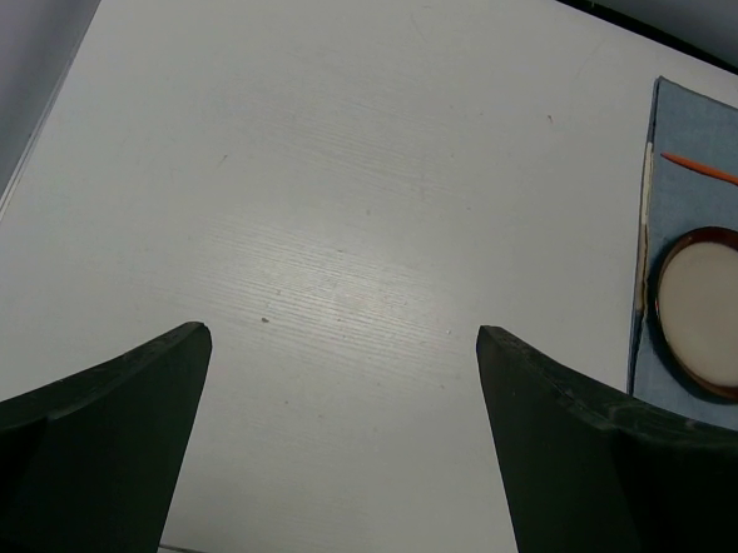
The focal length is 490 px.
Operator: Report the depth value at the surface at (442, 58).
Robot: 57.2 cm
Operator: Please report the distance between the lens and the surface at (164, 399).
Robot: 11.6 cm
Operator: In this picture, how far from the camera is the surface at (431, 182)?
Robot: 53.6 cm
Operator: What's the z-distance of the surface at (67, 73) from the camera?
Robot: 47.2 cm
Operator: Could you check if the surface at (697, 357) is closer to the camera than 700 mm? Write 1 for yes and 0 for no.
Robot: 1
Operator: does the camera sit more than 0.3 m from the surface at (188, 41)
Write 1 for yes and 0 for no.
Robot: 1
